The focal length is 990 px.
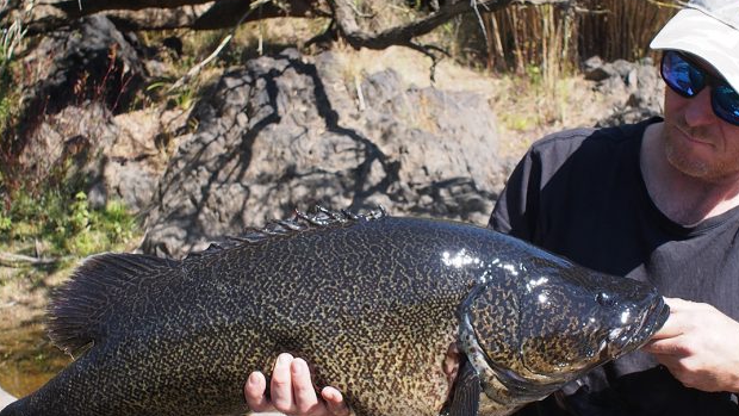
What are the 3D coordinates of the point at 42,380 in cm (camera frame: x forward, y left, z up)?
(593, 192, -102)

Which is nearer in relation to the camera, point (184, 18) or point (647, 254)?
point (647, 254)

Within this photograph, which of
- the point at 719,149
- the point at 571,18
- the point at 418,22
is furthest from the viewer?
the point at 571,18

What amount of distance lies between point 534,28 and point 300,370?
23.7 ft

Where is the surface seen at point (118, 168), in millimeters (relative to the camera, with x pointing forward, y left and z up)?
(8019, 1978, 307)

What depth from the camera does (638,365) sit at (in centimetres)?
231

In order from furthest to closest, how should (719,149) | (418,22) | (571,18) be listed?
(571,18) > (418,22) > (719,149)

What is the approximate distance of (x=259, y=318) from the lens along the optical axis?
7.83 ft

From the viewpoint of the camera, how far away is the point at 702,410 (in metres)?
2.27

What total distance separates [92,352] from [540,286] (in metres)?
1.13

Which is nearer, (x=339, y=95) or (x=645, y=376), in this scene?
(x=645, y=376)

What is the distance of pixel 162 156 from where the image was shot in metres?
8.20

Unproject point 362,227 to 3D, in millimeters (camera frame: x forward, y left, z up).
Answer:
(2447, 15, -47)

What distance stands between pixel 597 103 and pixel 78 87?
4.31 metres

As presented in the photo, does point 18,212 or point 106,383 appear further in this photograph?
point 18,212

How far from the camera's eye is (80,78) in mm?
8366

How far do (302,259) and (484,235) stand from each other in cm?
44

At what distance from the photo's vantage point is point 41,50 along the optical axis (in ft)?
27.8

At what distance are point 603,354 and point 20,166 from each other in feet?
21.7

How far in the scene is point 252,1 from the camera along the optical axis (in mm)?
8321

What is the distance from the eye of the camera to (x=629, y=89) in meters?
8.43

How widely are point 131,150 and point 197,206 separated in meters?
1.27

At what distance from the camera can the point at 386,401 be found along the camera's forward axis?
92.2 inches
